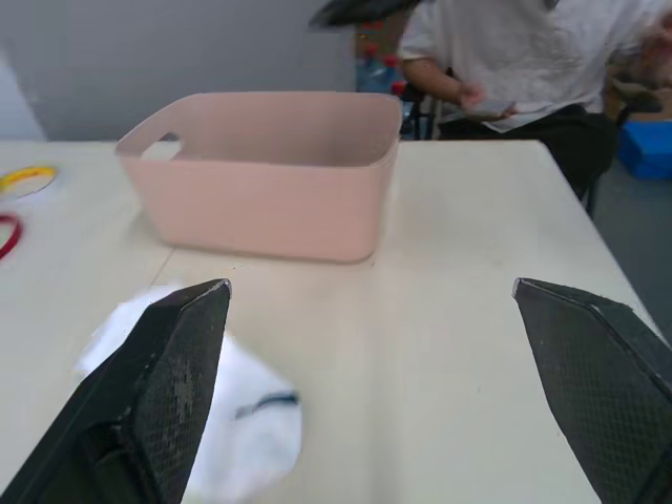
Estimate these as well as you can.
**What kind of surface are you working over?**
I'm working over a smooth, off-white tabletop.

**Quick check: how far is the person located at <516, 64> from pixel <195, 296> in cm?**
105.1

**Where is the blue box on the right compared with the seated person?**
Next to the person, on the right

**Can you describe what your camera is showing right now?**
I see a pale table with an open pink bin, a white cloth-like item with a dark mark or strip on it, and a person seated in the background, with my two dark gripper fingers in front.

